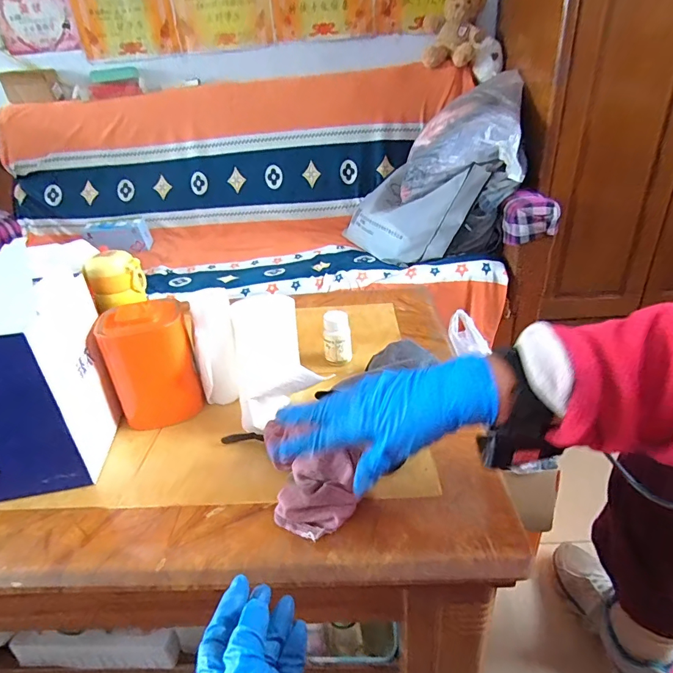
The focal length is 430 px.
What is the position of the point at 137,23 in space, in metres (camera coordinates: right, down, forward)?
(-0.704, -1.105, 1.528)

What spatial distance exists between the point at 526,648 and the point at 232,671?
0.677 metres

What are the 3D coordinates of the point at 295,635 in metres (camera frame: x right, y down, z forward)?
(-0.032, 0.233, 0.337)

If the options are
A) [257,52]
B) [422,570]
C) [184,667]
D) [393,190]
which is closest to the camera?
[422,570]

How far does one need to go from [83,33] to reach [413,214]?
4.485 ft

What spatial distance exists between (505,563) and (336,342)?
366mm

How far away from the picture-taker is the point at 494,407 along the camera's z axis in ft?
1.158

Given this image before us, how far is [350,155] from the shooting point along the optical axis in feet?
5.104

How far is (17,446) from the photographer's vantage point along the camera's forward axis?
45.6cm

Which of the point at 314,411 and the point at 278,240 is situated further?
the point at 278,240

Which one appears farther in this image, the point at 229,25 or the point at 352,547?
the point at 229,25

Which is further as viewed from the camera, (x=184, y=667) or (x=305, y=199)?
(x=305, y=199)

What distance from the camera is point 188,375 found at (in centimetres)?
58.5

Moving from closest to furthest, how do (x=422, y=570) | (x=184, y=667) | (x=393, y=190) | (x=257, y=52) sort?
(x=422, y=570), (x=184, y=667), (x=393, y=190), (x=257, y=52)

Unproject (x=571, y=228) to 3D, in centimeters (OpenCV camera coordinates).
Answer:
(73.1, -33.7, 134.4)

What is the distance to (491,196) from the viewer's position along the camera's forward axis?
1254 mm

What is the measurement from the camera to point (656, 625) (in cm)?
59.0

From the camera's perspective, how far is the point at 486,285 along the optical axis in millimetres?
1246

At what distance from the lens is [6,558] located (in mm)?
423

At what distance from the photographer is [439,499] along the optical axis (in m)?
0.444

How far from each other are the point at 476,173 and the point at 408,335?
68.5cm

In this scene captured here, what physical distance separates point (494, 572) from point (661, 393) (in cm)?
20.6

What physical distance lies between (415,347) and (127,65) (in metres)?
1.634
